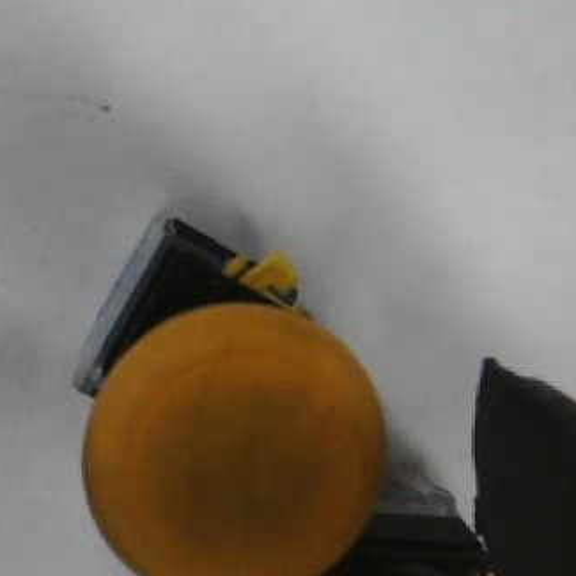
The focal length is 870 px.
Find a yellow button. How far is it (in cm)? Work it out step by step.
Location: (234, 447)
Edges: (84, 454), (383, 454)
Span in pixels = 383 - 84 = 299 px
Physical span ≈ 3.8 cm
Depth = focal length * physical span / span in pixels = 870 * 3.8 / 299 = 11.1 cm
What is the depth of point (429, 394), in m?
0.193
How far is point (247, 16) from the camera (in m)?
0.174
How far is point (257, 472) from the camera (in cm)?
10.7
